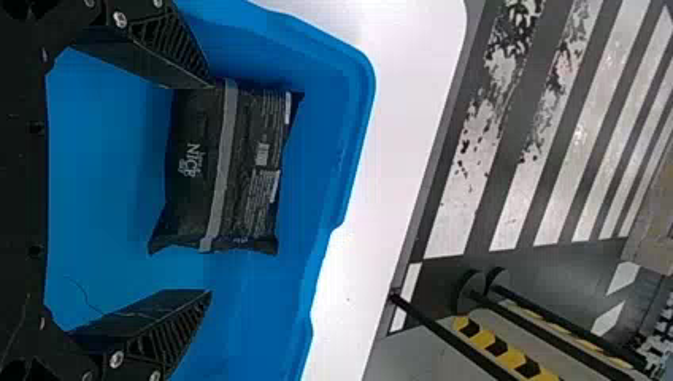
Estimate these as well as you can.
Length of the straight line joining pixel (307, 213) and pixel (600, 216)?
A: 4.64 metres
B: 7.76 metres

A: 4.64 metres

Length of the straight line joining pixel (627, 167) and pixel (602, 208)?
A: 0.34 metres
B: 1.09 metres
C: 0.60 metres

C: 0.60 metres

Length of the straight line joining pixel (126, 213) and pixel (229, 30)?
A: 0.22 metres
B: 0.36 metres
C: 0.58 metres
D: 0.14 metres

D: 0.14 metres

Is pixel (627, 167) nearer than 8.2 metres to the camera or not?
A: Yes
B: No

A: Yes

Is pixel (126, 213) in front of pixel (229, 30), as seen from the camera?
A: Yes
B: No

B: No

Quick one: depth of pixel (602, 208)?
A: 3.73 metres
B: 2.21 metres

A: 3.73 metres

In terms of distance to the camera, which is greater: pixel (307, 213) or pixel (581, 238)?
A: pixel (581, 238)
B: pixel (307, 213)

A: pixel (581, 238)

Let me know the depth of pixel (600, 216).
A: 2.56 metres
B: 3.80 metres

B: 3.80 metres

